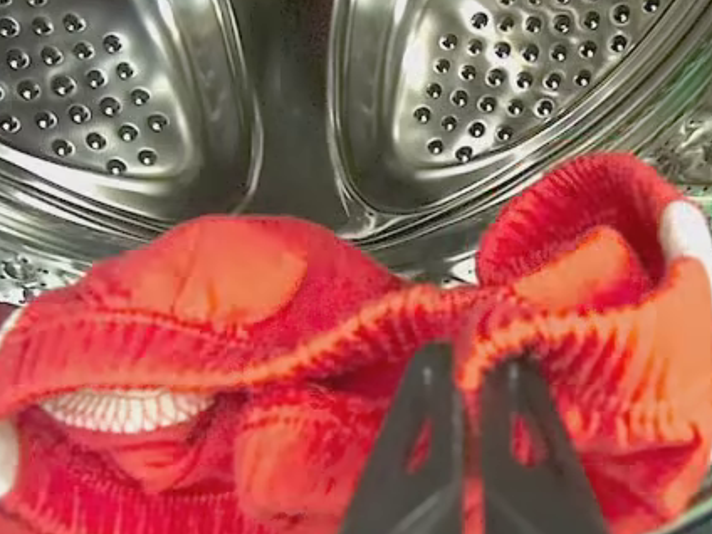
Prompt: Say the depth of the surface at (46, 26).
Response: approximately 40.3 centimetres

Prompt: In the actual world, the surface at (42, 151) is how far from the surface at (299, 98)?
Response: approximately 13.0 centimetres

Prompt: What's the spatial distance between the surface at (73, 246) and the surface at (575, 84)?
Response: approximately 27.1 centimetres

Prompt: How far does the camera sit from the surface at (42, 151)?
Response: approximately 43.5 centimetres

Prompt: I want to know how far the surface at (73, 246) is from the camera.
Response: approximately 44.6 centimetres

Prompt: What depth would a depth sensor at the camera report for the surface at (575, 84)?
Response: approximately 41.5 centimetres

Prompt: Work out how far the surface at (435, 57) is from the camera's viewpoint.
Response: approximately 40.7 centimetres

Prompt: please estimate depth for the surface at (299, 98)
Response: approximately 42.1 centimetres

